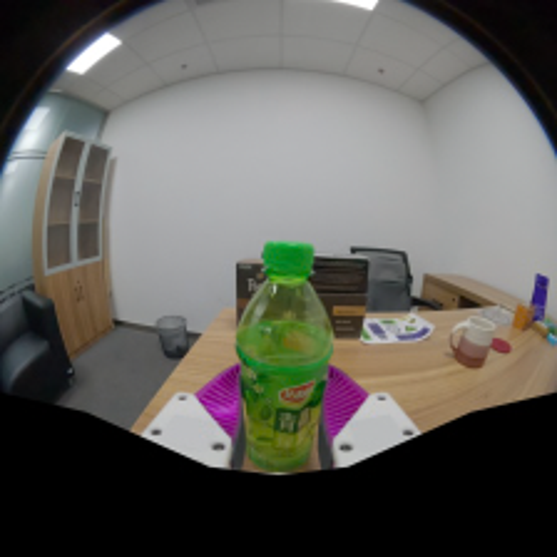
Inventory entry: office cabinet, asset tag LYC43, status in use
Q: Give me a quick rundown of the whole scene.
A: It's an office with plain white walls, a wooden desk and a tall cabinet with glass doors. A drink bottle stands right in front of the camera at the gripper, with a dark box, some papers and a mug on the desk behind it. There's also an office chair, a black armchair and a waste bin on the floor.
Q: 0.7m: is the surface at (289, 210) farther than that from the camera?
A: Yep.
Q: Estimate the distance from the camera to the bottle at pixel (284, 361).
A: About 0.091m.
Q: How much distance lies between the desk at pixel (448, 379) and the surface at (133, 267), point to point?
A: About 2.301m.
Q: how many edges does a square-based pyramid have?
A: Eight edges
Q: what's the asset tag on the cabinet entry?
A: The asset tag is LYC43.
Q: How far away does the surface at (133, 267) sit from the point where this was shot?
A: About 1.759m.
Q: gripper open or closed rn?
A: It's open, with its fingers apart on either side of the bottle.
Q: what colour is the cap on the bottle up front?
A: The cap is green.
